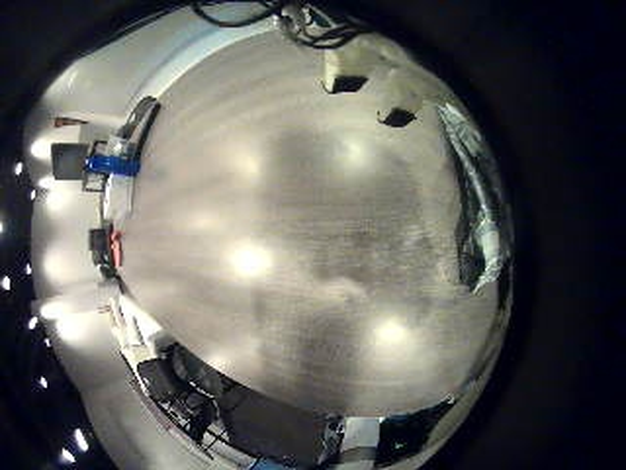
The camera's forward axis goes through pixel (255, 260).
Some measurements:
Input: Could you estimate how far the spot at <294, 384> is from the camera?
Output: 19.6 centimeters
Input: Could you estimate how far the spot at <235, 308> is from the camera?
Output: 23.7 centimeters
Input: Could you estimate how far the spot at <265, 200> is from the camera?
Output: 19.3 centimeters
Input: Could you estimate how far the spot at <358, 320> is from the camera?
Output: 14.6 centimeters
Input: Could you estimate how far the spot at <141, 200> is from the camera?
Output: 41.4 centimeters
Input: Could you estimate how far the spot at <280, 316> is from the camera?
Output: 19.8 centimeters
